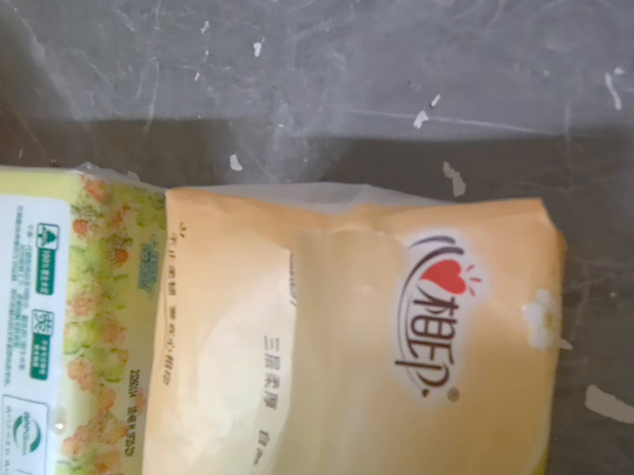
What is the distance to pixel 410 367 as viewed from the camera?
79 mm

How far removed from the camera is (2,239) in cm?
15.1

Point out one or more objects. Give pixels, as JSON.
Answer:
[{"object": "peach pack", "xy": [374, 396]}]

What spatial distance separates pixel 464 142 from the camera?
12.9 centimetres

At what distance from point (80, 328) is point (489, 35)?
0.453 feet

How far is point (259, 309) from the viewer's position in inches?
4.07

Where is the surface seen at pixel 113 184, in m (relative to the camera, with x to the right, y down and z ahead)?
(-0.054, -0.012, 0.143)

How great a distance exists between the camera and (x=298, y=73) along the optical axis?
6.50 inches

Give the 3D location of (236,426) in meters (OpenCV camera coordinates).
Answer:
(-0.018, 0.041, 0.104)

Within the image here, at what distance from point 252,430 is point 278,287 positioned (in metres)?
0.031

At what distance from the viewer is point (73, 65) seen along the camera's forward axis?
0.235m

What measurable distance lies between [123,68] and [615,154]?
19.3 centimetres

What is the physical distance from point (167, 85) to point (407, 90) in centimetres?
10.4

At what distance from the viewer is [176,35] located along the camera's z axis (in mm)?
199

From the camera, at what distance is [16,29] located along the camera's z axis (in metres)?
0.259

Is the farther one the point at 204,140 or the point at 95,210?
the point at 204,140

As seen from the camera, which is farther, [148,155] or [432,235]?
[148,155]

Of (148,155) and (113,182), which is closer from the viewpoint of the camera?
(113,182)
